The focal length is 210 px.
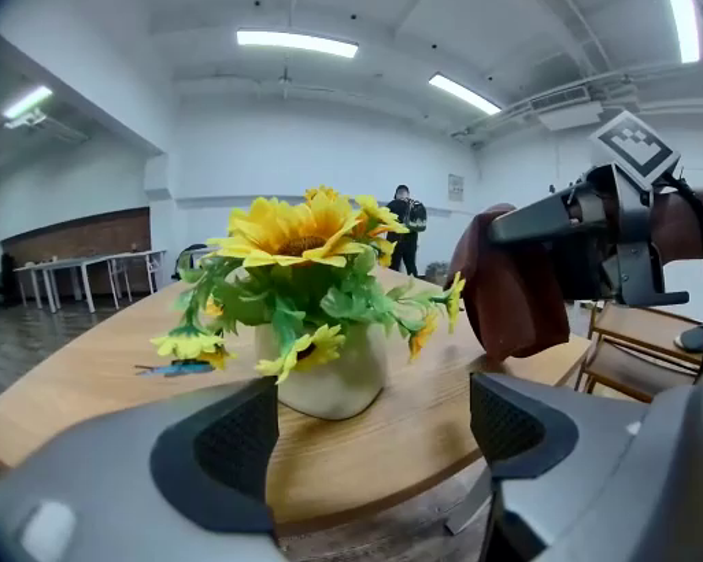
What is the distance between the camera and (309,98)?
8.621 feet

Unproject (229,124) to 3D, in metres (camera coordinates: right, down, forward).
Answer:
(-1.897, -2.320, 2.455)

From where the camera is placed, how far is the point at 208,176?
2604mm

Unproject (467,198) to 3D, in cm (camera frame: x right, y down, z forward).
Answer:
(248.9, -181.2, 384.1)

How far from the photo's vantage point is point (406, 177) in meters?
3.397

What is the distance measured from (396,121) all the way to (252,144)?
2.455 metres

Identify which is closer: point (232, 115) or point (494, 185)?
point (232, 115)

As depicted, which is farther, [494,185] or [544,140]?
[494,185]

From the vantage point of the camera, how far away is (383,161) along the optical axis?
322.0cm

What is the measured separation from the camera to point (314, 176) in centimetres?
303.1

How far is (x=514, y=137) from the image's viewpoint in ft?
8.988

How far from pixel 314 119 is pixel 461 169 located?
9.959 ft

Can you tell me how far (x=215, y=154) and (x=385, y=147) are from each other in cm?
272.7

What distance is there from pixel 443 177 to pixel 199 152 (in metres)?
4.261

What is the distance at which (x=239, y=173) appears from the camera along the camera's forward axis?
272.9 cm

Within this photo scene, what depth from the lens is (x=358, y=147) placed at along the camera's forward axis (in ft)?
10.032

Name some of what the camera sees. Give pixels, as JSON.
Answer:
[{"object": "white pot", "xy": [335, 374]}]
